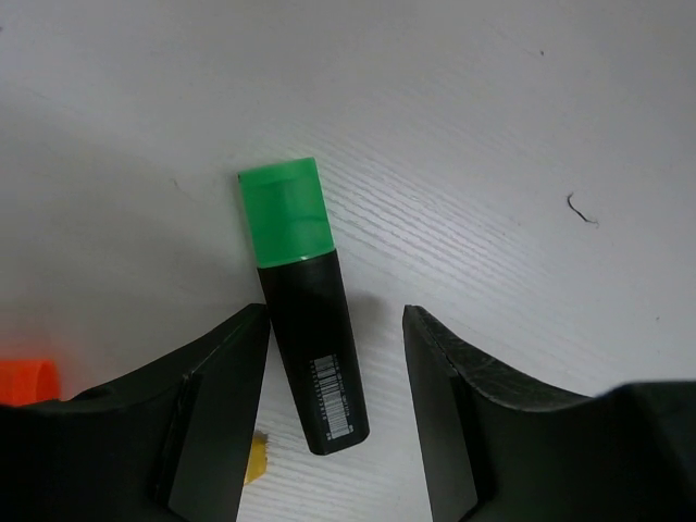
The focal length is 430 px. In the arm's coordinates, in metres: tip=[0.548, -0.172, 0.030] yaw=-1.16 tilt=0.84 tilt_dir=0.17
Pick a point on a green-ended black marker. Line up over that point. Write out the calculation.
Green-ended black marker: pixel (281, 195)
Where the gripper would land: (334, 313)
Gap right in the picture ≈ -0.019 m
Gap up in the picture ≈ 0.040 m
Picture right, in the arm's axes = (cos(yaw), sin(yaw)) = (cos(-1.16), sin(-1.16)) = (0.399, -0.917)
Picture up, in the arm's axes = (-sin(yaw), cos(yaw)) = (0.917, 0.399)
Move = gap right * picture right + gap up * picture up = -0.019 * (0.399, -0.917) + 0.040 * (0.917, 0.399) = (0.029, 0.033) m
Goal = tip + move = (0.548, -0.172) + (0.029, 0.033) = (0.577, -0.139) m
Length of the move = sqrt(0.029^2 + 0.033^2) = 0.044 m
Lined up already (within 0.02 m)? 0.044 >= 0.02, so no
